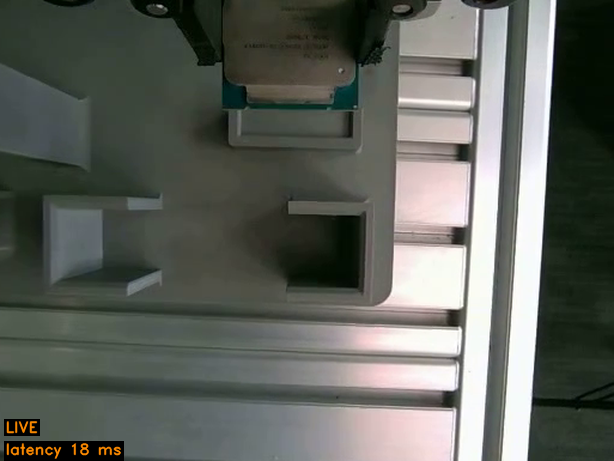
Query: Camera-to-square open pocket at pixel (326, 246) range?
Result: 21.8 cm
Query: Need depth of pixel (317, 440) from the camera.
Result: 23.0 cm
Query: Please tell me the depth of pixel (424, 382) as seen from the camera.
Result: 22.9 cm
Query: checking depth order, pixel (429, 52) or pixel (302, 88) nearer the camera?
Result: pixel (302, 88)
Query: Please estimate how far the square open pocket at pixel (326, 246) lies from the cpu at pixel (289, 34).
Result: 9.8 cm
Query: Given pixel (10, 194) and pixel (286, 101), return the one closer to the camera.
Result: pixel (286, 101)
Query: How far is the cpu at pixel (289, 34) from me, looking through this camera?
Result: 15.1 cm
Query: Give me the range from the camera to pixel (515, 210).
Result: 22.5 cm
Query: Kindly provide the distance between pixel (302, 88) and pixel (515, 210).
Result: 13.0 cm
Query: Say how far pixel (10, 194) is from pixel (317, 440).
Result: 18.5 cm
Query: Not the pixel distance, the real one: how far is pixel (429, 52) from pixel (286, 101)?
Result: 9.6 cm
